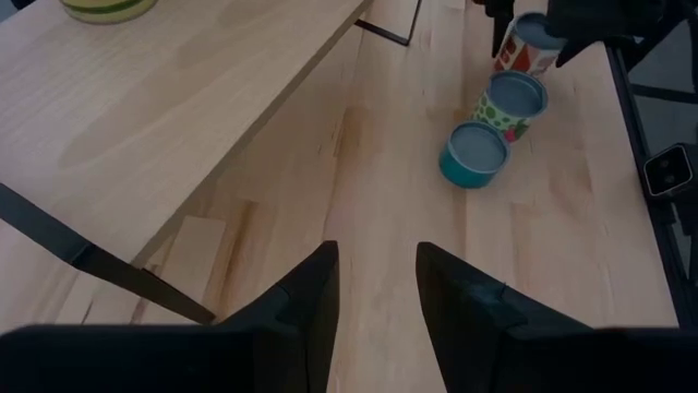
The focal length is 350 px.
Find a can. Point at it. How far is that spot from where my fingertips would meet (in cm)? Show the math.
Where the fingertips would meet: at (384, 261), depth ≈ 11.0 cm
Can: at (529, 50), depth ≈ 38.9 cm
Ahead = object depth - fingertip depth = 38.9 - 11.0 = 27.9 cm
Right of the fingertips ≈ 18.8 cm
Down from the fingertips ≈ -18.5 cm
Distance = √(ahead² + right² + down²) = √(27.9² + 18.8² + (-18.5)²) = 38.4 cm
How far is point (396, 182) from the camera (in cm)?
36.3
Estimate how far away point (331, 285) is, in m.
0.081
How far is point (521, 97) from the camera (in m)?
0.361
